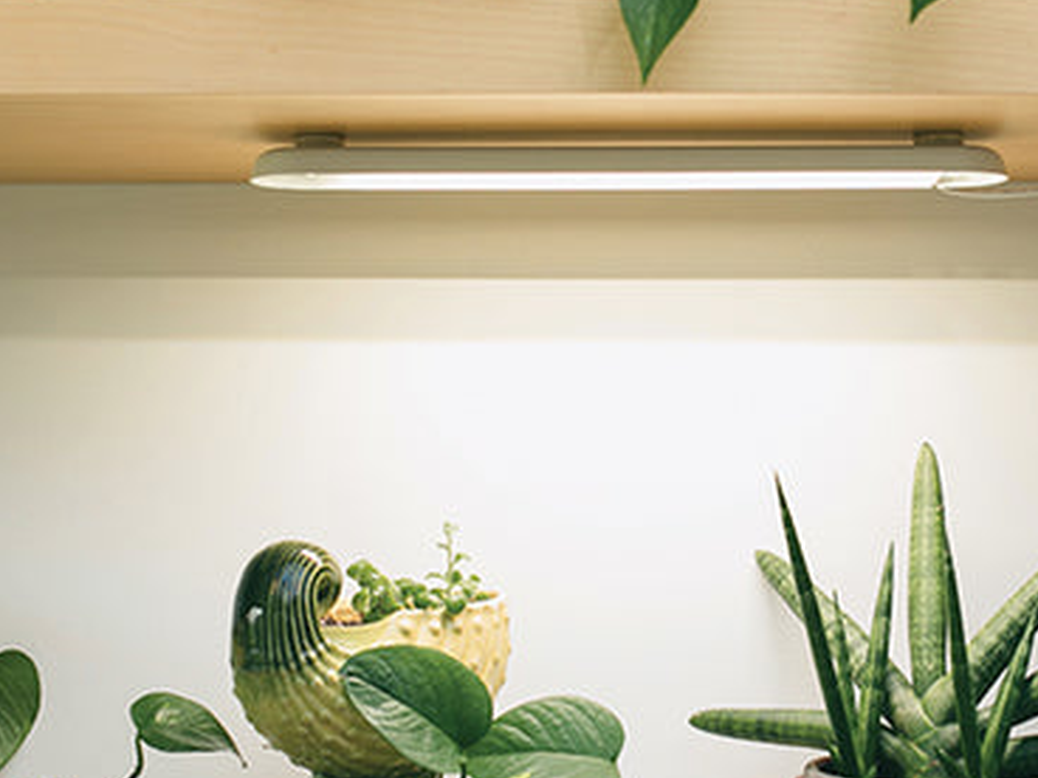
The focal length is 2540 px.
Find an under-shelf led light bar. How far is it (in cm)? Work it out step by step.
Position in the image: (624, 164)
Edge pixels: (258, 164), (1002, 170)
Size in the image = sqrt((1002 - 258)^2 + (170 - 164)^2) = 744 px
Actual size: about 35.8 cm
Distance = focal length * actual size / size in the image = 2540 * 35.8 / 744 = 122.2 cm
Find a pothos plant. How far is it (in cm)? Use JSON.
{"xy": [407, 720], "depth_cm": 113.7}
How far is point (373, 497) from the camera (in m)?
1.376
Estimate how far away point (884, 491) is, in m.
1.382
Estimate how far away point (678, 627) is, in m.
1.375
